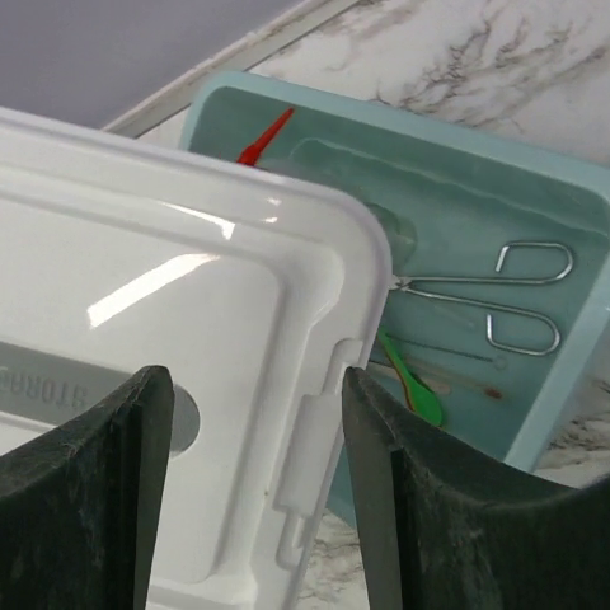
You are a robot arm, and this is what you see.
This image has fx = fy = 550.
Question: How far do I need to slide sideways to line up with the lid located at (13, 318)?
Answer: Left by 4.0 inches.

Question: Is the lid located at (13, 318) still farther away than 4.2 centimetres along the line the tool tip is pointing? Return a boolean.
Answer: True

